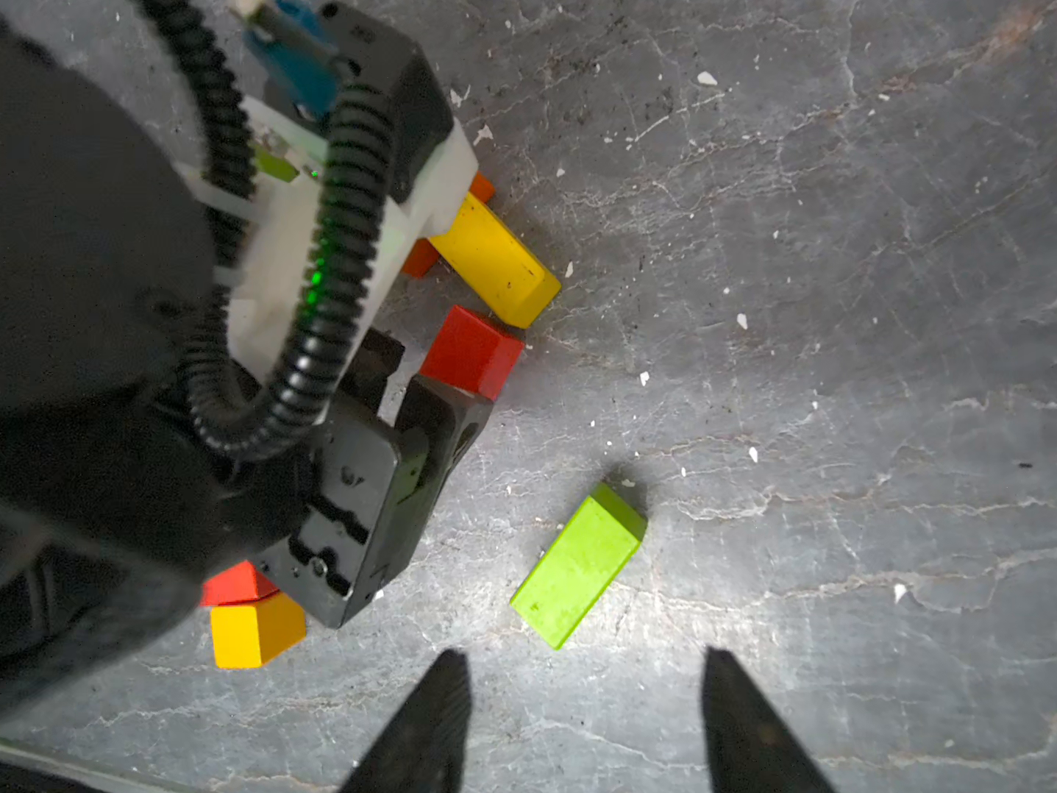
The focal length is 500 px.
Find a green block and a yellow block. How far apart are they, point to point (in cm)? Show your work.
Green block: at (585, 558), depth ≈ 21.2 cm
Yellow block: at (482, 251), depth ≈ 22.3 cm
Difference across the image ≈ 13.3 cm
Depth difference = 22.3 - 21.2 = 1.1 cm
Straight-line distance = √(difference across the image² + depth difference²) = √(13.3² + 1.1²) = 13.3 cm
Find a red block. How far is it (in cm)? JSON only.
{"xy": [473, 356], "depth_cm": 22.3}
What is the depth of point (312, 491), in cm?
14.8
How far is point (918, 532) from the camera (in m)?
0.210
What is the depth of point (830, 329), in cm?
21.7
